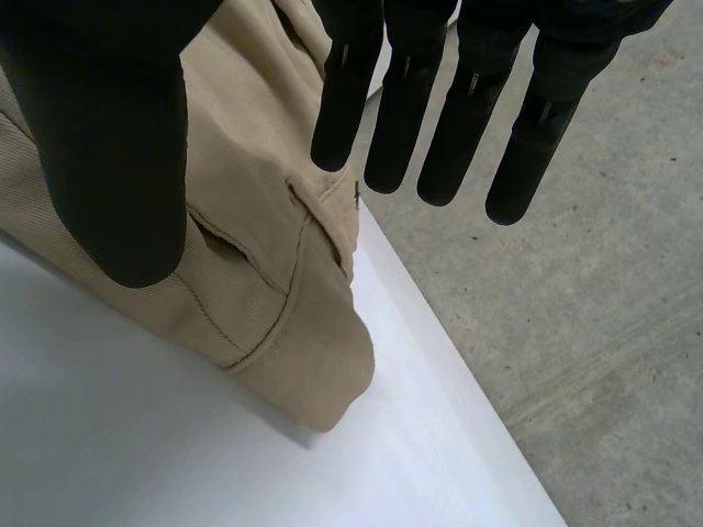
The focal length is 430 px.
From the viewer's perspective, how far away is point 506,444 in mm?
430

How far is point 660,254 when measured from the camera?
44.5 cm

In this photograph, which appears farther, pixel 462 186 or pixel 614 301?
pixel 462 186

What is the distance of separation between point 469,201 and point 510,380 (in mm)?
244

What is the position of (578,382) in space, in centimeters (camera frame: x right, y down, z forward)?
(23.7, 12.6, 44.2)

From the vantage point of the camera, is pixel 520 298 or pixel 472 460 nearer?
pixel 472 460

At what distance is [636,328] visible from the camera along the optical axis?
43.2 cm

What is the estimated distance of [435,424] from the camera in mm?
334

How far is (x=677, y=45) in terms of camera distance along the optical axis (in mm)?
518

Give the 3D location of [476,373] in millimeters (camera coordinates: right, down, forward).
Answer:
(149, 132, 501)

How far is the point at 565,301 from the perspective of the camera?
47.9 cm

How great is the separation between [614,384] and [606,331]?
0.178ft

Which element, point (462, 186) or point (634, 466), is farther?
point (462, 186)

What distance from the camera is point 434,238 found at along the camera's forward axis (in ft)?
1.983

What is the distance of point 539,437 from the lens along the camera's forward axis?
442 millimetres

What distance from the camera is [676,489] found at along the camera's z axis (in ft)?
1.220

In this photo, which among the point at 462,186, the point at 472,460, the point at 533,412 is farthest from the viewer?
the point at 462,186

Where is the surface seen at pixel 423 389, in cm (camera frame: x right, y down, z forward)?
(6.3, 10.8, 36.2)

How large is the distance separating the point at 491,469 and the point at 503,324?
7.44 inches

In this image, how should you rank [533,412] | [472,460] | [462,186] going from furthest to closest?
1. [462,186]
2. [533,412]
3. [472,460]

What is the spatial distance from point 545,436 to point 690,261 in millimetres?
227

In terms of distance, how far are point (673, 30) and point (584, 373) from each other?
0.438 metres

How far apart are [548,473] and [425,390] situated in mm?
181
